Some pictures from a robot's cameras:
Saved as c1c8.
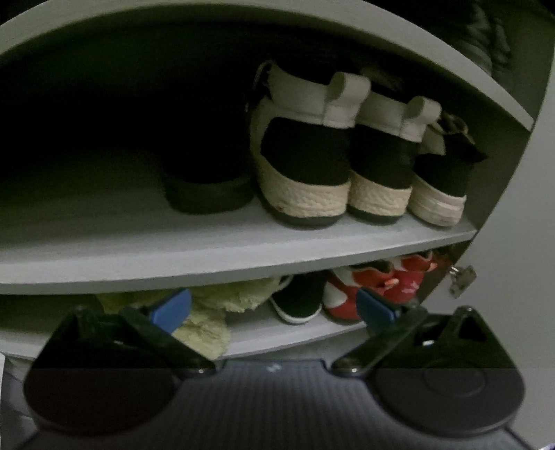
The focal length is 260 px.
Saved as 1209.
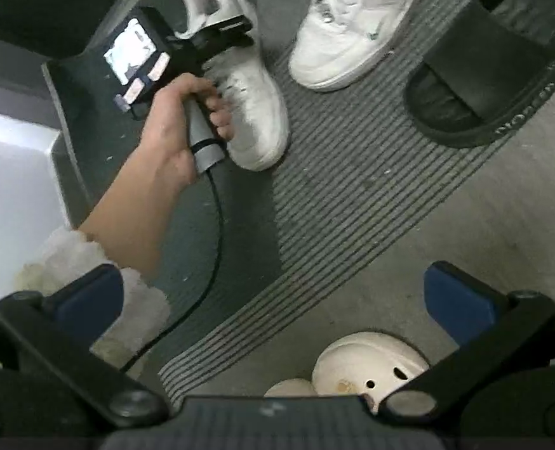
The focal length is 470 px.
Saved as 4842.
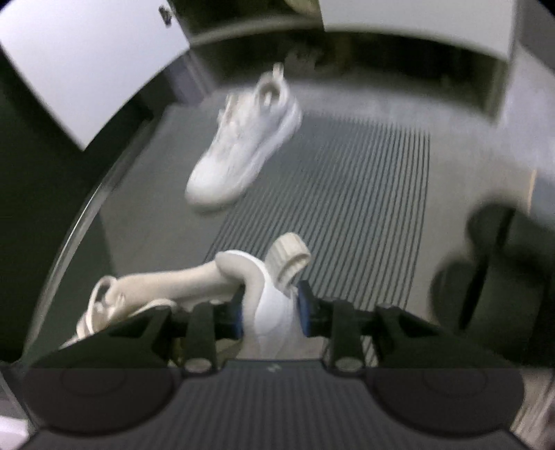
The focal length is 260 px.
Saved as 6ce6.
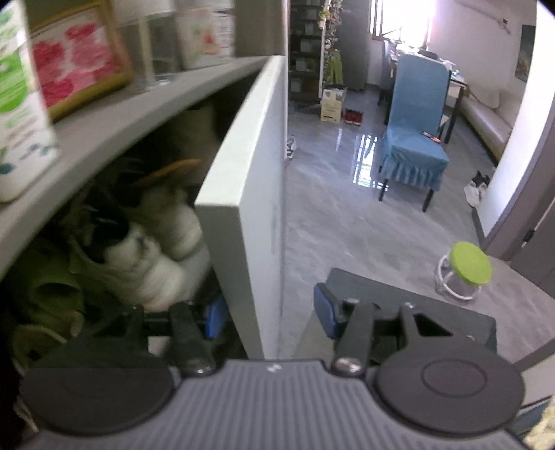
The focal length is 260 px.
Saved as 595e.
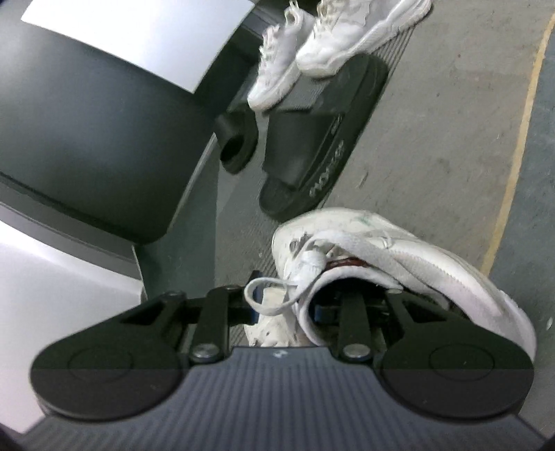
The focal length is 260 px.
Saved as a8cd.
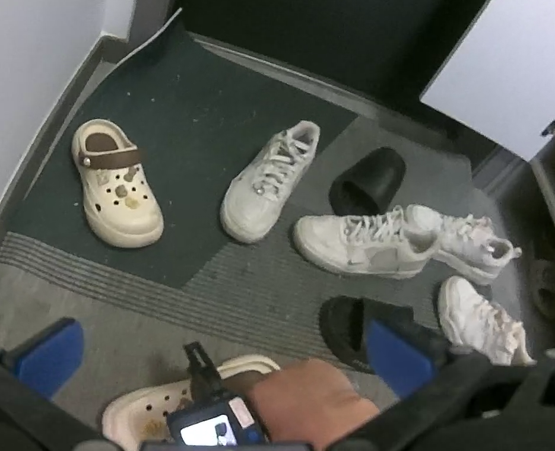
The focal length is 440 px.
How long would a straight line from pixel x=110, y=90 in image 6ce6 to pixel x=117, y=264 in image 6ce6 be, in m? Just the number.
0.229
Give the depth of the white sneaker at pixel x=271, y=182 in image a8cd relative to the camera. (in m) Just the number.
0.758
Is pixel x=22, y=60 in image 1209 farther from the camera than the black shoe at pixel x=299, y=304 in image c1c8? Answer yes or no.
Yes.
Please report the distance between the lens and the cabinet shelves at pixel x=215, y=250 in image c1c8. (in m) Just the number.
0.189
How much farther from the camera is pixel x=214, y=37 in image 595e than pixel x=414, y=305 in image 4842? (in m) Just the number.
0.339
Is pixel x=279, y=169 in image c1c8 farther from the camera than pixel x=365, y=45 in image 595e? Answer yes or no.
No.
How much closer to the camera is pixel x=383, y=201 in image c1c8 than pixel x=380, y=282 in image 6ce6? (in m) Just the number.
0.907
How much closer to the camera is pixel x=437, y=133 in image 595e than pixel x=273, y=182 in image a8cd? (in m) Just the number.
0.554
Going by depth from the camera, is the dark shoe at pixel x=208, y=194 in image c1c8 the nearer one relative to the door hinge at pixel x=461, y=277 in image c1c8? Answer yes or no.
Yes.
